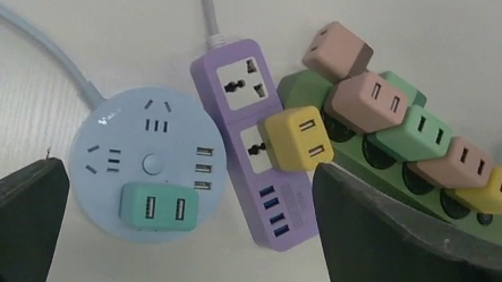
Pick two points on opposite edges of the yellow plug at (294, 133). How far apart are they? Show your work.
Real size ≈ 4.2 cm
Edges: (285, 110), (308, 170)
Size in pixels = √((308 - 285)² + (170 - 110)²) = 64 px
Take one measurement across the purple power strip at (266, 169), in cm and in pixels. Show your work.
Real size ≈ 15.8 cm
Edges: (220, 47), (295, 245)
Size in pixels = √((295 - 220)² + (245 - 47)²) = 212 px
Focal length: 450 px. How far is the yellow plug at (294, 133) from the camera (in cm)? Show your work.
Depth = focal length · real size / size in pixels = 450 · 4.2 / 64 = 29.5 cm
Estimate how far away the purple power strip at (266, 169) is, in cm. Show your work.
Depth = focal length · real size / size in pixels = 450 · 15.8 / 212 = 33.5 cm
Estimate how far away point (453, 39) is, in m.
0.441
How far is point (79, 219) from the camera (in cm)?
31.4
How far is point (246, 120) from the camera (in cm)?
33.0
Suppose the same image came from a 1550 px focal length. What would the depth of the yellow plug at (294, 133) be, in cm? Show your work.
Depth = focal length · real size / size in pixels = 1550 · 4.2 / 64 = 101.7 cm
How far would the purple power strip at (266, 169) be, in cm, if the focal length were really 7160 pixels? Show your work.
Depth = focal length · real size / size in pixels = 7160 · 15.8 / 212 = 533.6 cm
